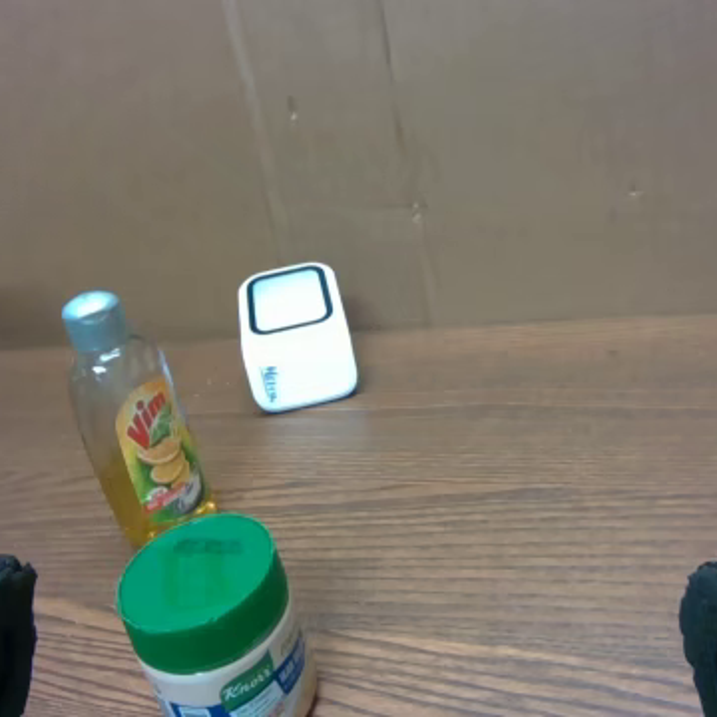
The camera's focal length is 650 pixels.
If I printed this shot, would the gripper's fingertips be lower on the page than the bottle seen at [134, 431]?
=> Yes.
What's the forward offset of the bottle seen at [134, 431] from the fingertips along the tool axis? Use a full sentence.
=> Ignoring sideways offset, the bottle seen at [134, 431] is ahead of the fingertips along the approach axis by 24.5 cm.
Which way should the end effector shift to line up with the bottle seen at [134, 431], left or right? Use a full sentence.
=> Horizontally, the bottle seen at [134, 431] is offset from the gripper to the left.
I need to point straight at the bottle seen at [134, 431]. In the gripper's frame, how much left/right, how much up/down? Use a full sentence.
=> Aligning the claw with the bottle seen at [134, 431] in the gripper frame takes 13.9 cm to the left and 12.2 cm down.
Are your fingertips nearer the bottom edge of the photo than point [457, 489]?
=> Yes.
